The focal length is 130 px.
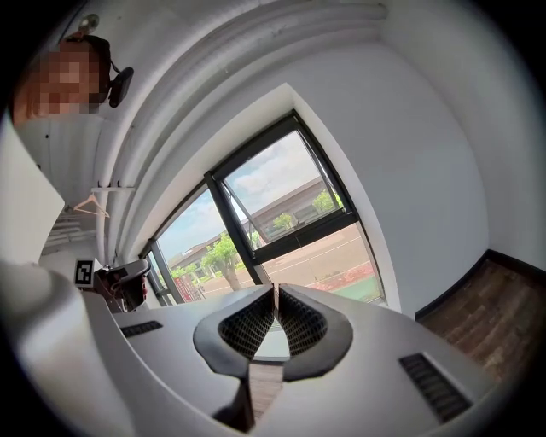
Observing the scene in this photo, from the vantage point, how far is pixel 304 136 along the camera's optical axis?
0.828 meters

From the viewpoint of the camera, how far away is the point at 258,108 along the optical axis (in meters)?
0.684

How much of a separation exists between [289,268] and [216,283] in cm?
94.7

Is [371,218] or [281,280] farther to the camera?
[281,280]

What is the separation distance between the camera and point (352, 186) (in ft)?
2.092

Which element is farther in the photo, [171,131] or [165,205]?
[165,205]

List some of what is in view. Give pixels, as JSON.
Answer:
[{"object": "window", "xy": [281, 214]}]

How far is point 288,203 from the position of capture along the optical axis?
1011mm

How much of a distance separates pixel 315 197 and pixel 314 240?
323 millimetres

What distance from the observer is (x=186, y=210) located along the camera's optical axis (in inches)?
53.77

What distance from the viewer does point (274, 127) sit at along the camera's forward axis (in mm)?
884

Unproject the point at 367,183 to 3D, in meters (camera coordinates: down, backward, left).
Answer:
(-0.173, -0.506, -0.427)

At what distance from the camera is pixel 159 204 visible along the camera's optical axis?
107.0cm

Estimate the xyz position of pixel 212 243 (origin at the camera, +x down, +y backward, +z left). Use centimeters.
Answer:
(24.9, -129.3, 66.3)

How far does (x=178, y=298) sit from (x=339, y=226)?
8.249ft

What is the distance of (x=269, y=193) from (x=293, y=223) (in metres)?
0.319

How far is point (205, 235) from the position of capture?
4.310 feet

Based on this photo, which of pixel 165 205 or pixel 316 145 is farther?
pixel 165 205
